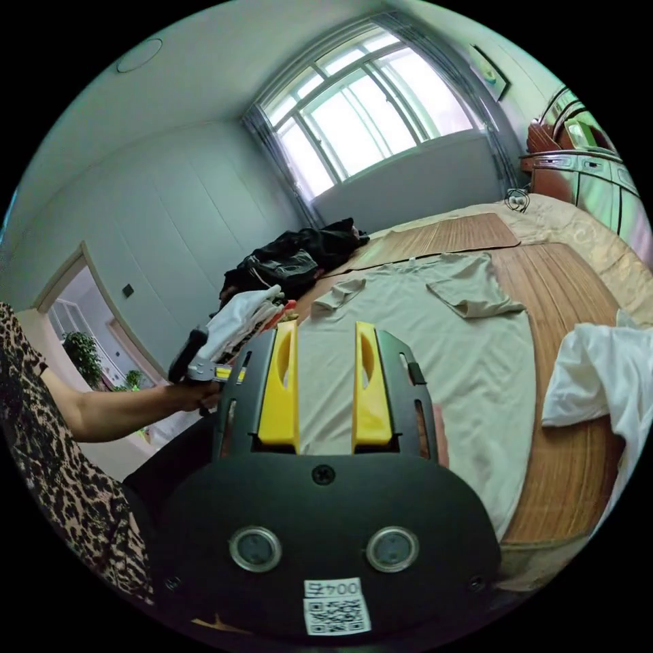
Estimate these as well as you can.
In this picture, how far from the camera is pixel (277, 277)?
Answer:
1.013 m
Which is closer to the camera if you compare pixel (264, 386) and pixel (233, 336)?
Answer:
pixel (264, 386)
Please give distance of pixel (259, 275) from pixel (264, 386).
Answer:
1.163 m
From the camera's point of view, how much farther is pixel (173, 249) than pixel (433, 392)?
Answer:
1.307 m
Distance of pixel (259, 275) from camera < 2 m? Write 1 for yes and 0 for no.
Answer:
1
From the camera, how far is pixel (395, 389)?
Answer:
0.076 m
